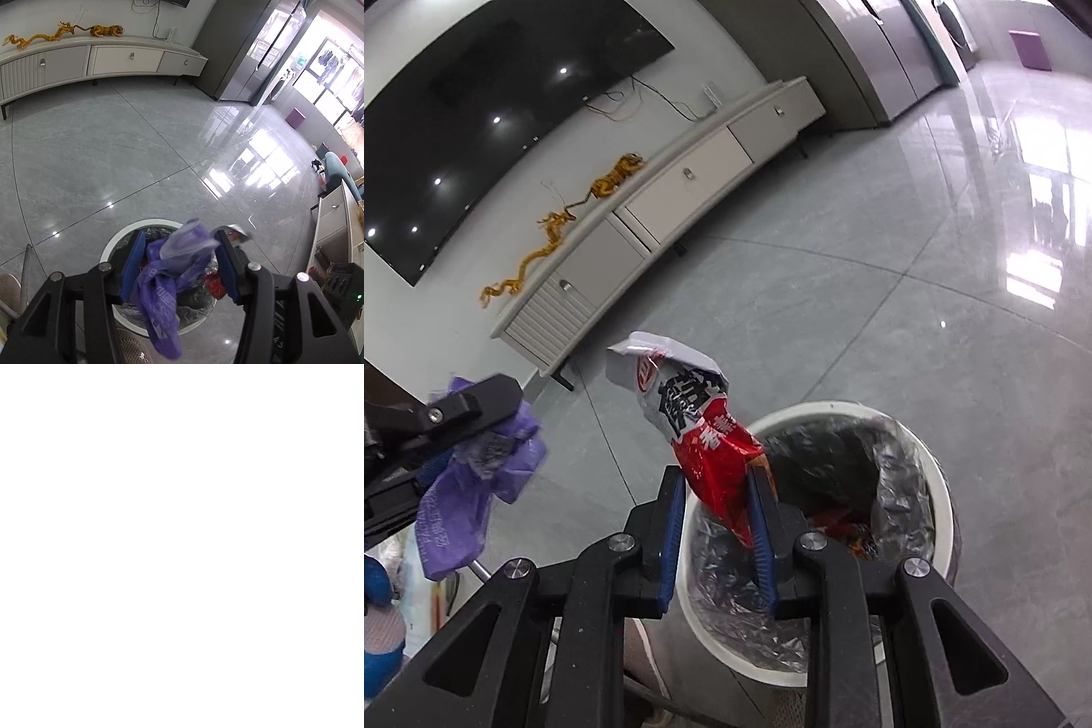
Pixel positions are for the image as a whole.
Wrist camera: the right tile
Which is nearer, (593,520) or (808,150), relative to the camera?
(593,520)

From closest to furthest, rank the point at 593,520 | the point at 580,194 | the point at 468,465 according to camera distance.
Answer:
1. the point at 468,465
2. the point at 593,520
3. the point at 580,194

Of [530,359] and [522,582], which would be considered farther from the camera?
[530,359]

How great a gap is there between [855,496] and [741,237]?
1.102 meters

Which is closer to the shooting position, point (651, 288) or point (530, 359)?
point (530, 359)

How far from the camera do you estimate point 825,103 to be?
1.335m

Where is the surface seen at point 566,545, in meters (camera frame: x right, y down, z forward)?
(-0.440, 0.489, 0.771)

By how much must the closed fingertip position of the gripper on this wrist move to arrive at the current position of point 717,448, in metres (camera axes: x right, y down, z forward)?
(0.001, -0.017, -0.009)

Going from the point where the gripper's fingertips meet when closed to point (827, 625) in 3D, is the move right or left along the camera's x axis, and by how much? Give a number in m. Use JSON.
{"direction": "right", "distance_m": 0.024}

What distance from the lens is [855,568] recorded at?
65 mm

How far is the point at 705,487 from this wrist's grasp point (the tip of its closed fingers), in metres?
0.014

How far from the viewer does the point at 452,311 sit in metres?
1.147

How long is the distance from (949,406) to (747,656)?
47.9 centimetres

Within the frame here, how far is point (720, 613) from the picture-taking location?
228 mm

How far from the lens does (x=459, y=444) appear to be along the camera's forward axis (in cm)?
10.7

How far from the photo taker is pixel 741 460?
11.6 cm

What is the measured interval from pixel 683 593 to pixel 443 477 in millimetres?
239

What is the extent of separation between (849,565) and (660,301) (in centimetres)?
128.6

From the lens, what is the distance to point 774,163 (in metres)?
1.589

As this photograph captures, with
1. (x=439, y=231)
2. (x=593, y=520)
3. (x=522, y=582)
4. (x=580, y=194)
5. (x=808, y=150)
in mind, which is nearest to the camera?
(x=522, y=582)

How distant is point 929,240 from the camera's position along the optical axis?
0.718 m

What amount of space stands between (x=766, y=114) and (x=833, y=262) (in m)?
0.933

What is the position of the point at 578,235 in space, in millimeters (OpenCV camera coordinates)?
(-528, -472, 1092)

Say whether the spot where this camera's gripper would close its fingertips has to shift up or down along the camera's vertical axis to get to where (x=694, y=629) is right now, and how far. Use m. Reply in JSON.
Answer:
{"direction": "down", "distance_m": 0.182}

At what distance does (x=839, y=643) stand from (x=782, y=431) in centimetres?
28.4

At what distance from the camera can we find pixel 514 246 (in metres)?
1.205

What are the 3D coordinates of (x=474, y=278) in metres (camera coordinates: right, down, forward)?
(-1.074, -0.392, 1.157)
